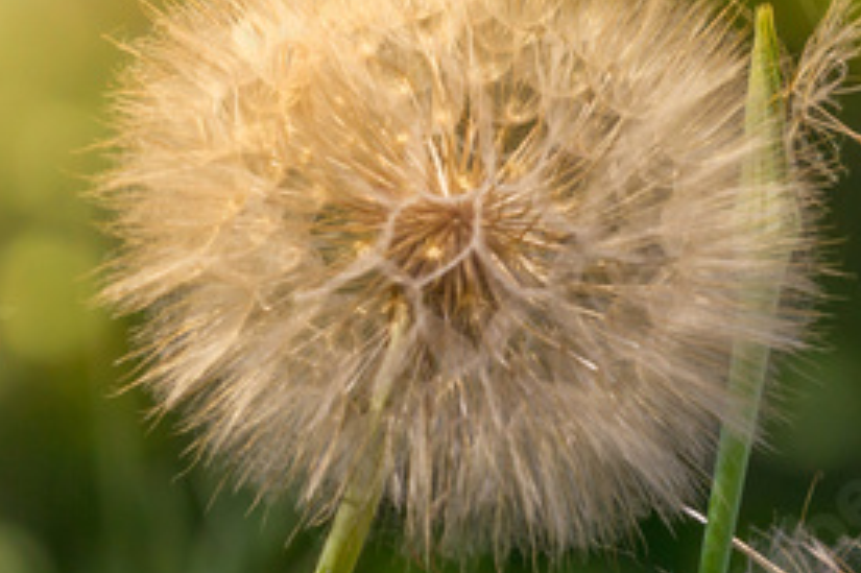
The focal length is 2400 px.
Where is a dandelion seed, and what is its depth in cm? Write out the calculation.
Position in the image: (458, 217)
Edge pixels: (114, 111), (803, 317)
Size in the image = sqrt((803 - 114)^2 + (317 - 111)^2) = 719 px
Actual size: about 8.4 cm
Depth = focal length * actual size / size in the image = 2400 * 8.4 / 719 = 28.0 cm
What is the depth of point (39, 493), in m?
0.405
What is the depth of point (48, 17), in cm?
41.1
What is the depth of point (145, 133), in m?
0.293
